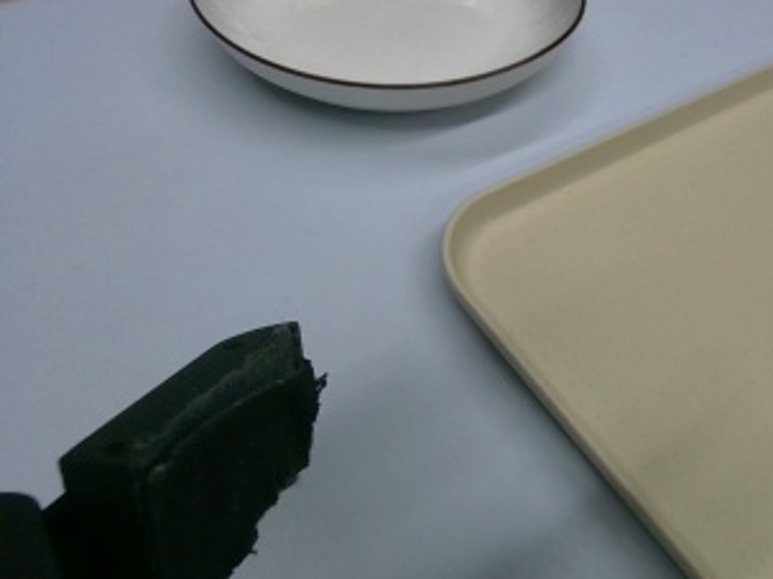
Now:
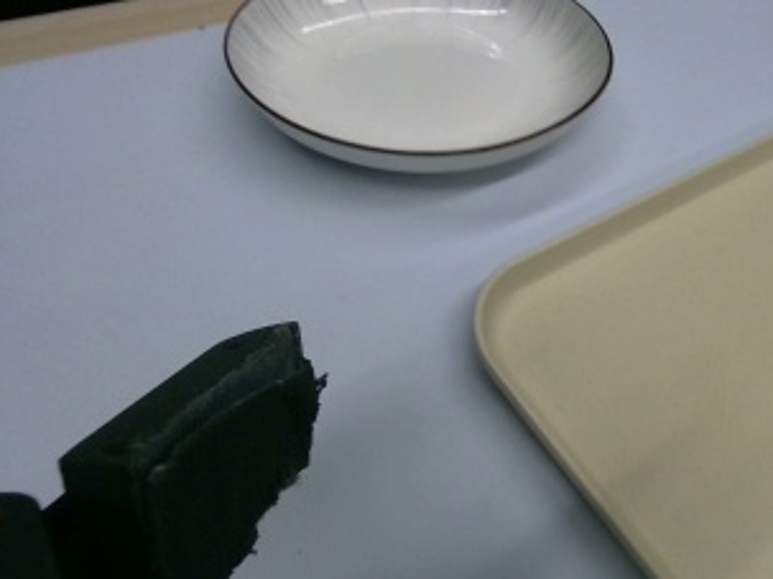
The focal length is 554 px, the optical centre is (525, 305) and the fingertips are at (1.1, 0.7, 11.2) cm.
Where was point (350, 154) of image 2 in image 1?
[321, 90]
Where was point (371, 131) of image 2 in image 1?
[340, 65]
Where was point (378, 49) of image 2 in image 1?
out of view
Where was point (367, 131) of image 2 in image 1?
[337, 65]
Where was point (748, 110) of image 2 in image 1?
[724, 54]
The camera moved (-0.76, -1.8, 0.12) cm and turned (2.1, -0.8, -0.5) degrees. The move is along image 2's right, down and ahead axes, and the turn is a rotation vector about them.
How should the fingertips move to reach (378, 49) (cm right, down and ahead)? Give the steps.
Match in image 1: out of view, so can't triangulate
Estimated depth ≈ 30.0 cm
Right of the camera = (x - centre x) * depth / focal length = (378 - 525) * 30.0 / 554 = -8.0 cm
Down from the camera = (y - centre y) * depth / focal length = (49 - 305) * 30.0 / 554 = -13.9 cm
Offset = (right, down, depth) - fingertips = (-8.0, -13.9, 30.0) - (1.1, 0.7, 11.2) = (-9.1, -14.6, 18.8) cm
Between the fingers? no
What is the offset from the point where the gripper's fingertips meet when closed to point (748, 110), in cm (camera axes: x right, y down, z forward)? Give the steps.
Match in image 1: (724, 54)
Lens distortion: small
Without the rotation = (724, 54) rotated by (-2.1, 0.8, 0.5) degrees = (732, 79)
Parallax in y = 79 - 110 = -31 px
Pixels from centre = 79 - 305 = -226 px
Depth = (focal length * move down - pixels from centre * move ahead) / parallax = (554 * (-1.8) - (-226) * 0.12) / (-31) = (-997.2 - (-27.12)) / (-31) = -970.08 / (-31) = 31.3 cm
Right of the camera = (x - centre x) * depth / focal length = (748 - 525) * 31.3 / 554 = 12.6 cm
Down from the camera = (y - centre y) * depth / focal length = (110 - 305) * 31.3 / 554 = -11.0 cm
Offset = (right, down, depth) - fingertips = (12.6, -11.0, 31.3) - (1.1, 0.7, 11.2) = (11.5, -11.7, 20.1) cm
Between the fingers? no
